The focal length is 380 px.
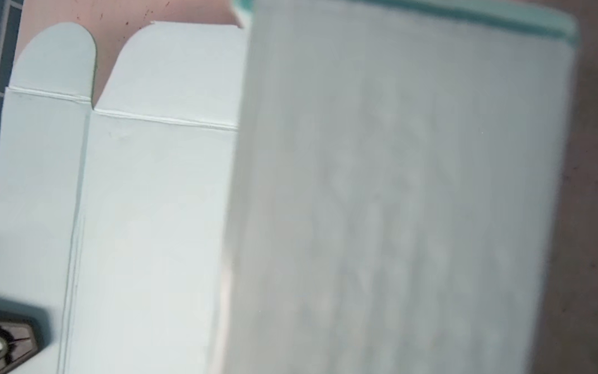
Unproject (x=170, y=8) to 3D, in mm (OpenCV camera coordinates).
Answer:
(-91, -119, 280)

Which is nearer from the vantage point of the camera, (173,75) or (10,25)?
(173,75)

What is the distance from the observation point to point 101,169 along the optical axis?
6.92 inches

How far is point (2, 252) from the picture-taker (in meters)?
0.181

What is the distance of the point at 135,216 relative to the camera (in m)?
0.171

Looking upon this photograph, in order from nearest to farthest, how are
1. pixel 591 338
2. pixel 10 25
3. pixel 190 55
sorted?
1. pixel 591 338
2. pixel 190 55
3. pixel 10 25

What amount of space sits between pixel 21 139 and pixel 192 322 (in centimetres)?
11.1

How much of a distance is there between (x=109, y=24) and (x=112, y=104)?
0.707ft

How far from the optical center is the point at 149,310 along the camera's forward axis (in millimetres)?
169

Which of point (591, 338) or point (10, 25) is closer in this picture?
point (591, 338)

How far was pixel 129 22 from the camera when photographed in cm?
32.2

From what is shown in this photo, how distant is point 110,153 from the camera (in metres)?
0.175

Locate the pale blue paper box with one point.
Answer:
(384, 252)

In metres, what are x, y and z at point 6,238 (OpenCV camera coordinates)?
(-0.133, 0.022, 0.181)

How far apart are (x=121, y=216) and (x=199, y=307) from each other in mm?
52

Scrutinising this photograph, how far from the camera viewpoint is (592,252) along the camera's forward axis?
0.105m

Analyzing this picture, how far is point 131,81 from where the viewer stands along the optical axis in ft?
0.564

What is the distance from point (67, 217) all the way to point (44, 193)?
0.047 ft
